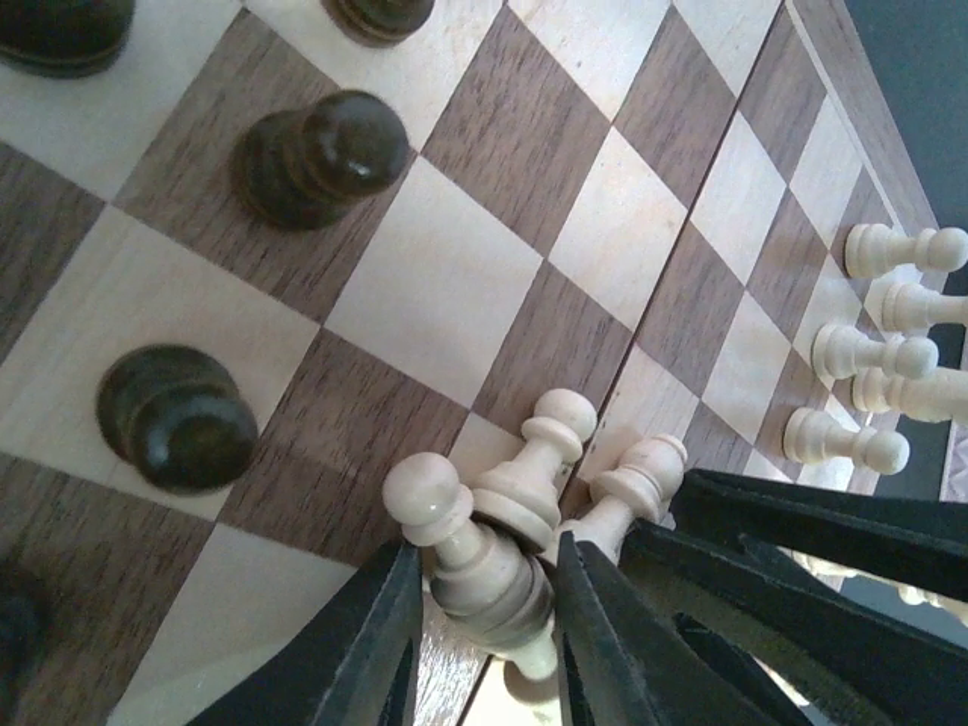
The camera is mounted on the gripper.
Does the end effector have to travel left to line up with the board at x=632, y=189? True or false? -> false
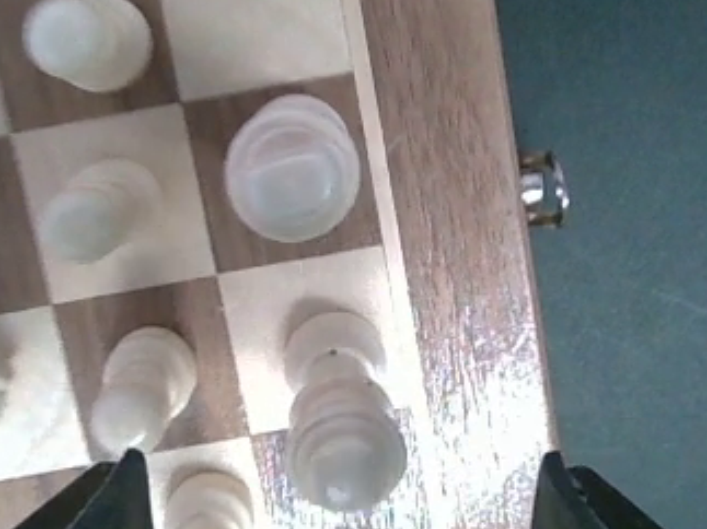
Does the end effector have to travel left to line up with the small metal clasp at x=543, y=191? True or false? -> false
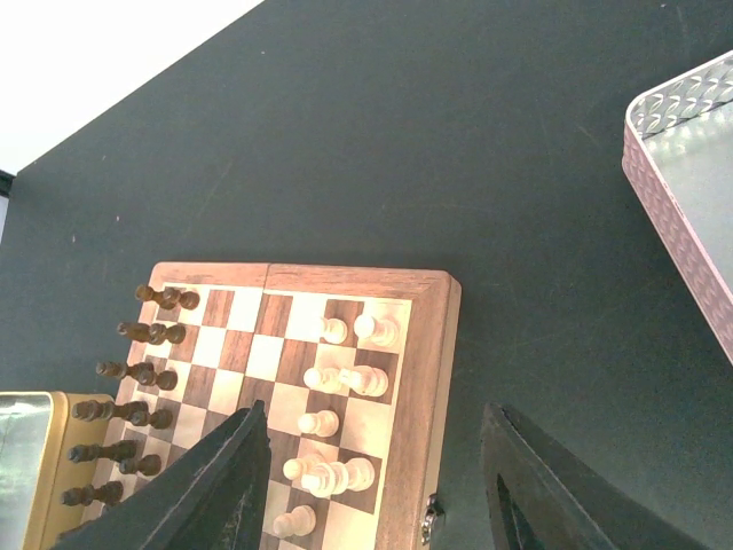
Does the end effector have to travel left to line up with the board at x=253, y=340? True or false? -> true
